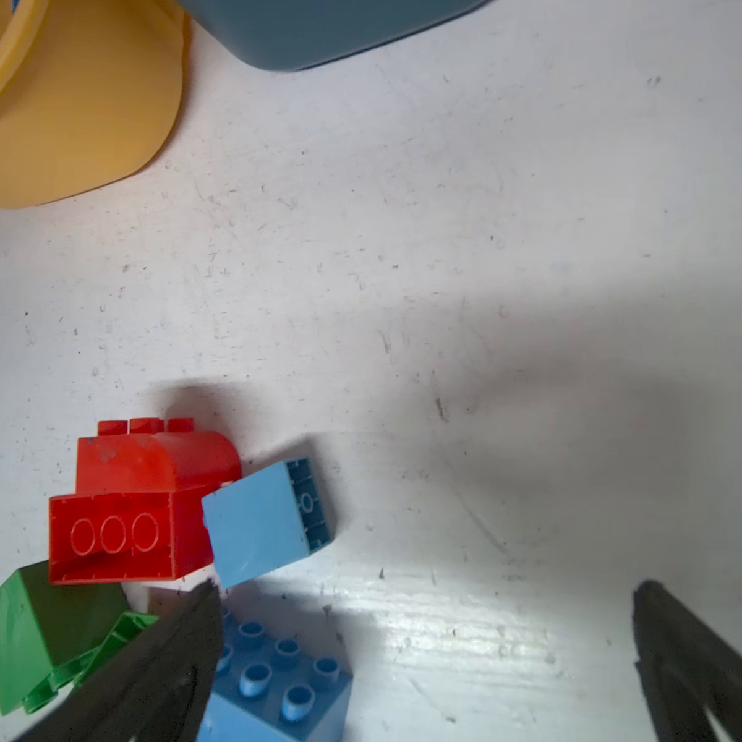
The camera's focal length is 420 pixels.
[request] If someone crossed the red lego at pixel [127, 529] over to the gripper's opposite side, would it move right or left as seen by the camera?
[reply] right
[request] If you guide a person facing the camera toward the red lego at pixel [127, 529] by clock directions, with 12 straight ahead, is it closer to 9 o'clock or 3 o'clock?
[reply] 3 o'clock
